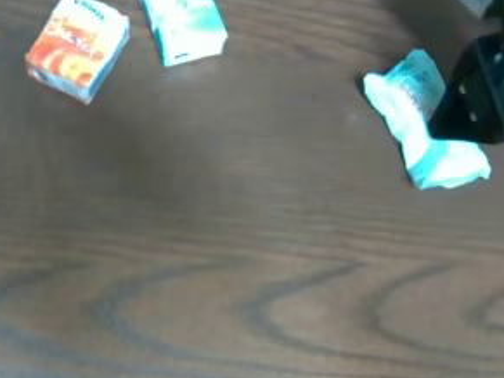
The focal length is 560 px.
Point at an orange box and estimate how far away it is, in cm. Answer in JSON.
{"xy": [75, 51], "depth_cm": 41.4}
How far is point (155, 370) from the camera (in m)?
0.41
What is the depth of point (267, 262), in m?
0.44
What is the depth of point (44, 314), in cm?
40.0
